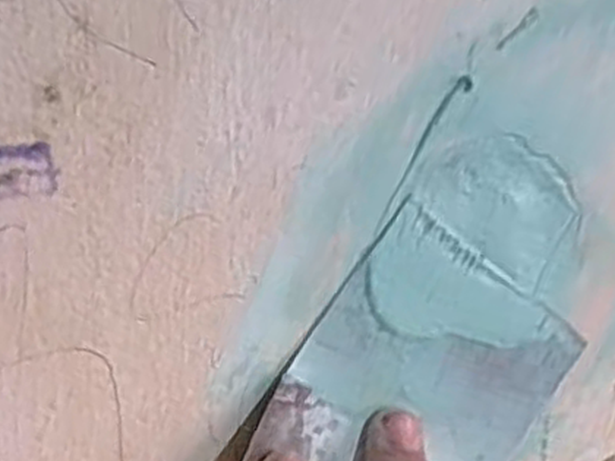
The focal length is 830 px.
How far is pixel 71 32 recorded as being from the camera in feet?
0.513

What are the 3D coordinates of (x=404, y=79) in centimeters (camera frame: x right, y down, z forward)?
(1.9, -3.2, 19.9)

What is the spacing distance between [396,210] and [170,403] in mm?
69

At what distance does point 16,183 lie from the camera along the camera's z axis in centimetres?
15.8

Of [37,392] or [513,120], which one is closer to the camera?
[37,392]

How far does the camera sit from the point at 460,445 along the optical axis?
237 millimetres

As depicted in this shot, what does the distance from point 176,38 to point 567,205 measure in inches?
4.56

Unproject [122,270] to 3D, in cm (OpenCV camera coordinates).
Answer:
(-3.9, 0.8, 17.5)

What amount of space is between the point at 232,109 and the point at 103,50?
31 mm

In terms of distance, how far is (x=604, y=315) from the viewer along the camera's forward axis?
25.5cm

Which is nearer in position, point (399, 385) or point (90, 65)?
point (90, 65)

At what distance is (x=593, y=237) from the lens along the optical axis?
9.66 inches

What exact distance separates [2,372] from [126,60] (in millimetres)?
69

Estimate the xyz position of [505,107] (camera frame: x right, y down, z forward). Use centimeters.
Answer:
(4.2, -2.7, 21.8)

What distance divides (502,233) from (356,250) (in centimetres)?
4.2

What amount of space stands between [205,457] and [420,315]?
64 mm

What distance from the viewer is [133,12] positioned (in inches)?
6.39

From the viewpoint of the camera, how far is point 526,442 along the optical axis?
252 millimetres

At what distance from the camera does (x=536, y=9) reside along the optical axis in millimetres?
213

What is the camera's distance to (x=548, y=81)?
0.223m
